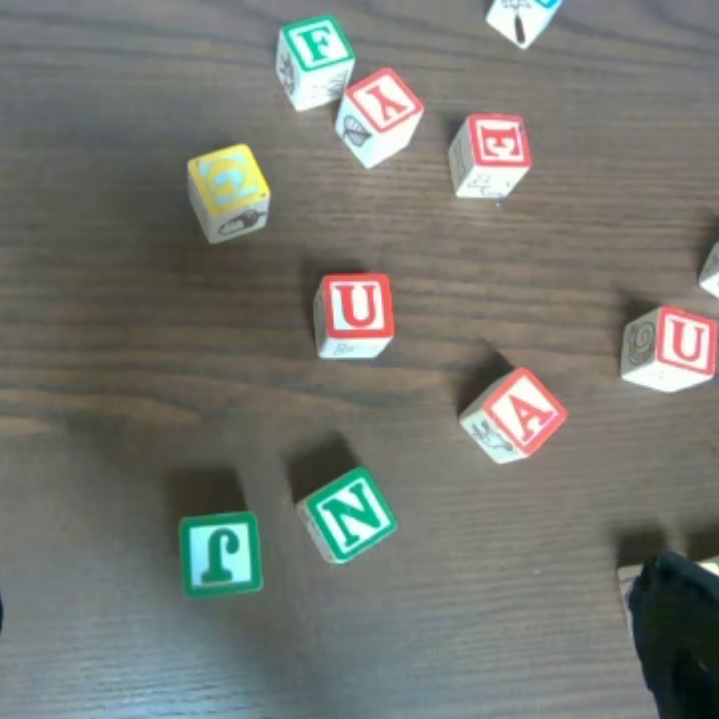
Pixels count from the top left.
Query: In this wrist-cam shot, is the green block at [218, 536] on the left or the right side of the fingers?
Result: left
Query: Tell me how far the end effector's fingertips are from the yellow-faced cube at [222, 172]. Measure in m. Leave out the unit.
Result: 0.238
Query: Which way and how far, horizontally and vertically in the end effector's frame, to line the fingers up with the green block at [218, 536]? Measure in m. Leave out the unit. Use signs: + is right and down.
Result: -0.035, 0.100
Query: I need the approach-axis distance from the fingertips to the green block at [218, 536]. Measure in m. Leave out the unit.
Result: 0.126
